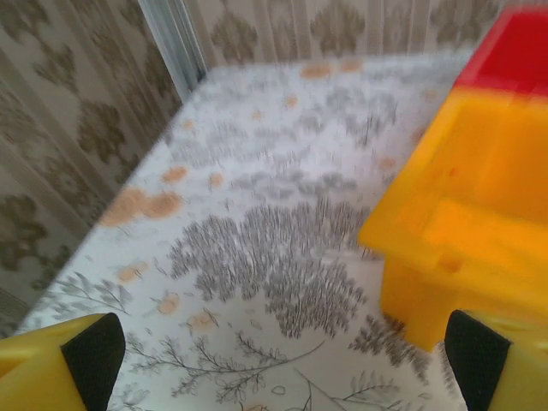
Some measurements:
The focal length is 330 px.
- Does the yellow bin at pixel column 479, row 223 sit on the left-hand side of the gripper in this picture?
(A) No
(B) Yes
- (A) No
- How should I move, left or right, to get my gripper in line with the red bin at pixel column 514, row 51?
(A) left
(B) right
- (B) right
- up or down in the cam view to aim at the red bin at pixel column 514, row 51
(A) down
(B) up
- (B) up
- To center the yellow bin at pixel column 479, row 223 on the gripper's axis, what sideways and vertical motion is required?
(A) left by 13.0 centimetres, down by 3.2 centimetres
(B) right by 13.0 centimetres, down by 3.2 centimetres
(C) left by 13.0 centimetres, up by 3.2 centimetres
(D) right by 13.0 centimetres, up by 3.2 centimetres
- (B) right by 13.0 centimetres, down by 3.2 centimetres
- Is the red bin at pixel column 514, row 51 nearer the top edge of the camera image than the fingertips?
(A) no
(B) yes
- (B) yes
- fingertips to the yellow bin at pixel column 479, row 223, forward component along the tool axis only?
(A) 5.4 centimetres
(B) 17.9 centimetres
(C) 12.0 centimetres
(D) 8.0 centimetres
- (C) 12.0 centimetres
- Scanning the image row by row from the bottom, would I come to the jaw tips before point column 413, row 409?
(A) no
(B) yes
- (A) no
